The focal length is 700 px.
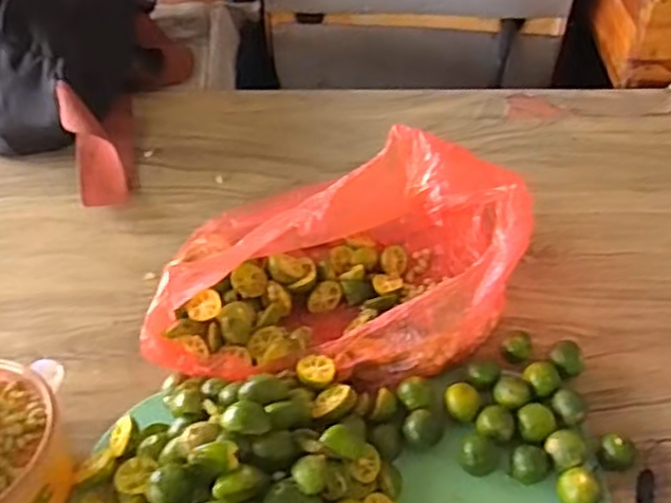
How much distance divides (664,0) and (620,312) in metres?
0.390

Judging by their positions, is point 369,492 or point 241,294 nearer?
point 369,492

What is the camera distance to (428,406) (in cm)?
46.2

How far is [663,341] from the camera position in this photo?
20.43 inches

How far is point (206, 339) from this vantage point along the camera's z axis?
0.517m

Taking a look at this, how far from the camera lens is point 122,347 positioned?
1.747ft

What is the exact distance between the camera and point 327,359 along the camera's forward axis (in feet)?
1.577

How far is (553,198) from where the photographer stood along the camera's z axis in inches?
25.69

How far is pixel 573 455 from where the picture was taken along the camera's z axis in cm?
43.0

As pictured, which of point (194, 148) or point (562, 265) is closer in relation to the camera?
point (562, 265)

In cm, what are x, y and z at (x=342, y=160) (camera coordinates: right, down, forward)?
(0.9, -8.6, 66.9)

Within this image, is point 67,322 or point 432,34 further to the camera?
point 432,34

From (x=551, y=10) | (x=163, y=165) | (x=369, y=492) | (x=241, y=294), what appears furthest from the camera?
(x=551, y=10)

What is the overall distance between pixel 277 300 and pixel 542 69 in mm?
602

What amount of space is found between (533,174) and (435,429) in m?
0.315

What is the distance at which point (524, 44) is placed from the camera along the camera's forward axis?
936 millimetres

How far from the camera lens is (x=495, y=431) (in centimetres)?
44.4

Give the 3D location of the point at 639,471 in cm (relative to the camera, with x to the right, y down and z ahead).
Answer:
(19.9, 14.4, 44.2)

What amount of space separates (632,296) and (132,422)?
38.7 centimetres

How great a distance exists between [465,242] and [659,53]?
0.394m

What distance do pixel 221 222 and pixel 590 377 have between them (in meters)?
0.315

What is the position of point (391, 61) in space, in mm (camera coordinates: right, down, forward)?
(78, -255, 947)

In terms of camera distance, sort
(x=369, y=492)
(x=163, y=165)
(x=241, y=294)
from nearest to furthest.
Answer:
1. (x=369, y=492)
2. (x=241, y=294)
3. (x=163, y=165)
